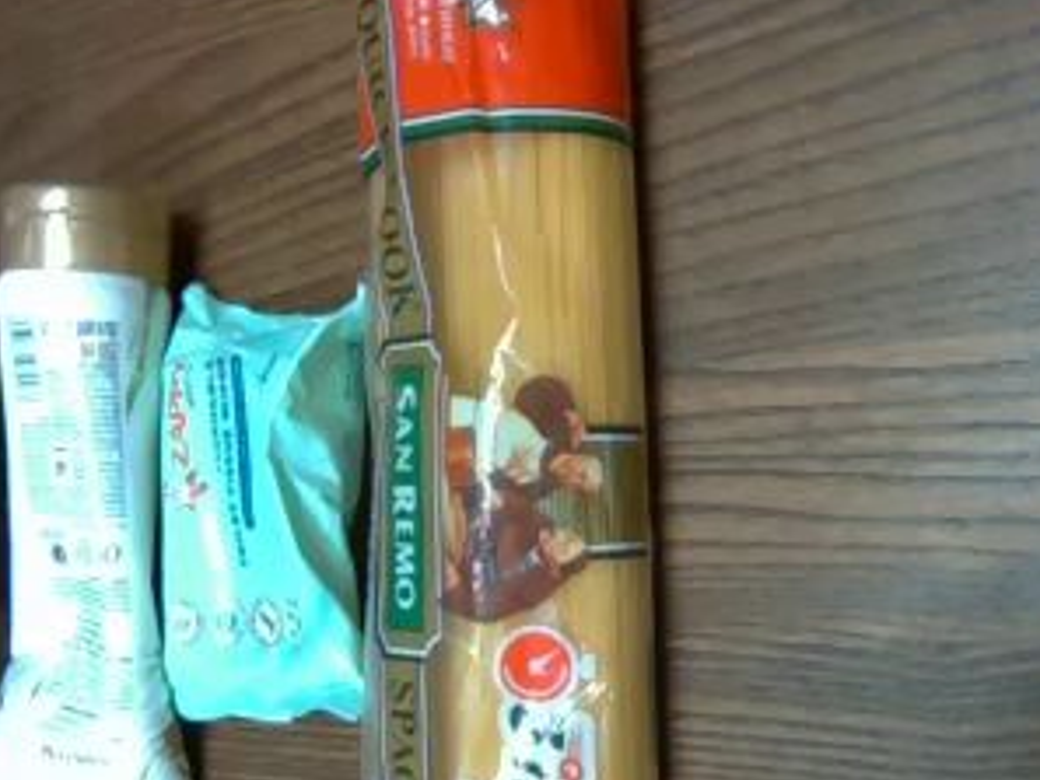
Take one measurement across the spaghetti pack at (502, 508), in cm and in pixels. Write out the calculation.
Actual size ≈ 6.9 cm
Edge pixels: (376, 512), (646, 504)
Apparent size = sqrt((646 - 376)^2 + (512 - 504)^2) = 270 px
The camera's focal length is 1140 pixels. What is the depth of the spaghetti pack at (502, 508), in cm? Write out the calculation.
Distance from the camera = focal length * actual size / apparent size = 1140 * 6.9 / 270 = 29.1 cm
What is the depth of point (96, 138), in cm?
38.5
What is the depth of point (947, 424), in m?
0.272
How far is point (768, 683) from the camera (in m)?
0.291
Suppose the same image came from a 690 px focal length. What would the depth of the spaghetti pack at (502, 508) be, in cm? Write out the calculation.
Distance from the camera = focal length * actual size / apparent size = 690 * 6.9 / 270 = 17.6 cm
